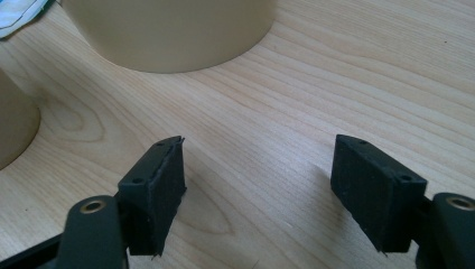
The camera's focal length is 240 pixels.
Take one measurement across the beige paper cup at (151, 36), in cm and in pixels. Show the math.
Physical size: about 10.1 cm
Edge pixels: (84, 36), (262, 36)
Size in the image = 262 - 84 = 178 px
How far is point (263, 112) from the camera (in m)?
0.125
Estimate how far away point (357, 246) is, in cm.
9.3
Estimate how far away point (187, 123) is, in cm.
12.2
